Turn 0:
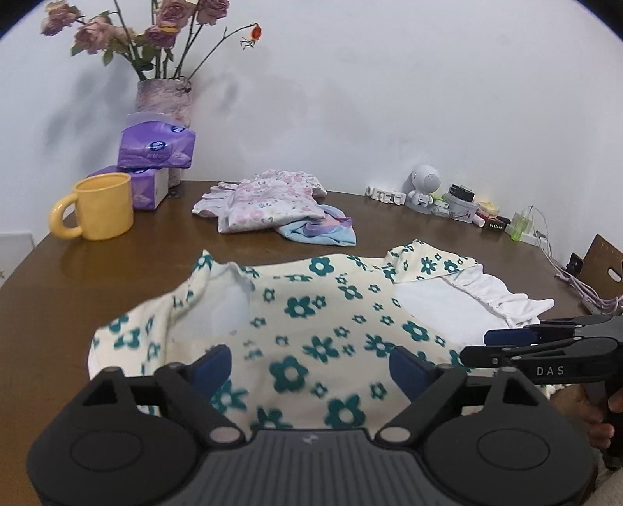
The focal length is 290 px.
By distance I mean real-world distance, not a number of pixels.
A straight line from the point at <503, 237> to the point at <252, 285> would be 87.4 cm long.
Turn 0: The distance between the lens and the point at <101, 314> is 22.7 cm.
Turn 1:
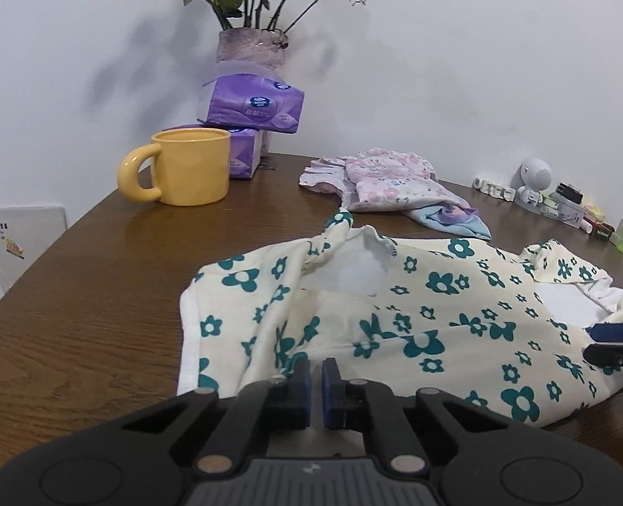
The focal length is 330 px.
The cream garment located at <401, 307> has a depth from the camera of 22.7 cm.
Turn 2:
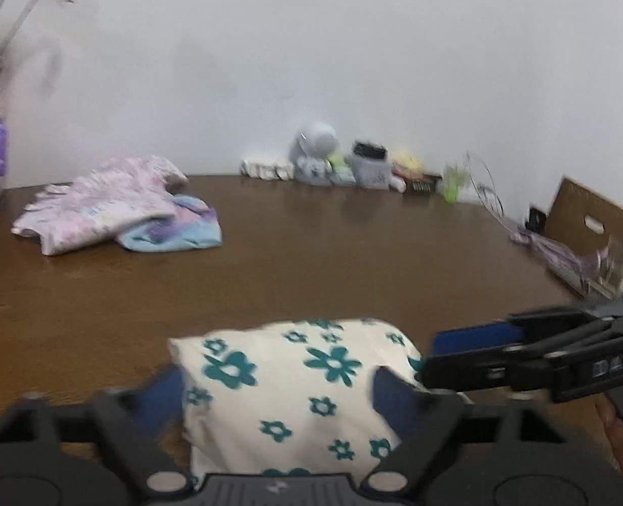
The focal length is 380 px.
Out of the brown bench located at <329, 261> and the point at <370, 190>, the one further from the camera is the point at <370, 190>.
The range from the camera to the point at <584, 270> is 67.3 cm.
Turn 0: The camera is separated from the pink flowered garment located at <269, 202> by 42.3 cm.
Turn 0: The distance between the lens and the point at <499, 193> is 86.1 cm.
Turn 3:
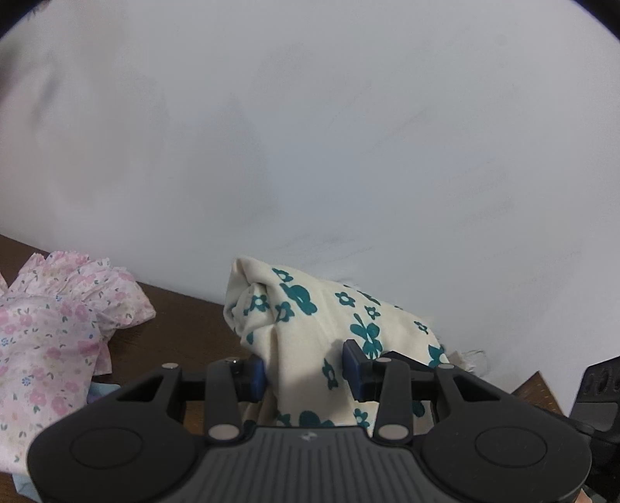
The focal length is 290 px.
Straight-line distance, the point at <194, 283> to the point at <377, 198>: 30.1 cm.
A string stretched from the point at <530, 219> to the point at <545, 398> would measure 81.9 cm.
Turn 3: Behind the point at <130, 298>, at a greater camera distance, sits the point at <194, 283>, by 13.0 cm.
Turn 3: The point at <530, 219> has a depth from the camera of 52.6 cm.
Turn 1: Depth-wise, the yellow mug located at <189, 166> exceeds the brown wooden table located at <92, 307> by 14.3 cm.
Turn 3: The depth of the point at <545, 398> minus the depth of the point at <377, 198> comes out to 41.0 cm.
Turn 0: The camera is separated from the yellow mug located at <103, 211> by 31.8 cm.
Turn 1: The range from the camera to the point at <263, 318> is 17.1 cm.
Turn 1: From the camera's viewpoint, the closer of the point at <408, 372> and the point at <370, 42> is the point at <408, 372>.
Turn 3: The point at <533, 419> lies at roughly 5.2 cm from the camera.
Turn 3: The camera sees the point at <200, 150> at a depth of 29.5 cm.
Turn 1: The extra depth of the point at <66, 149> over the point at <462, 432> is 54.8 cm.
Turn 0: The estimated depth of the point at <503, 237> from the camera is 79.5 cm.
